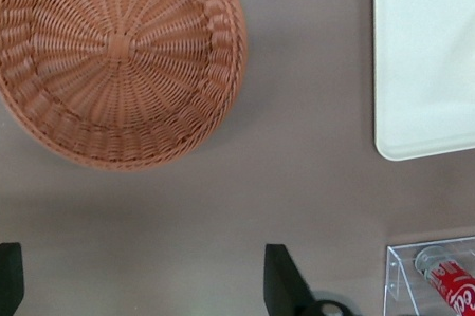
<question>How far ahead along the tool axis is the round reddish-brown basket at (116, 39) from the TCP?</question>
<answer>35.5 centimeters.</answer>
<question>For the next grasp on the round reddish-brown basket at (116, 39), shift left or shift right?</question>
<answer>Left.</answer>
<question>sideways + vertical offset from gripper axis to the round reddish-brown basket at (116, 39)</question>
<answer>Left 5.9 centimeters and up 9.1 centimeters.</answer>
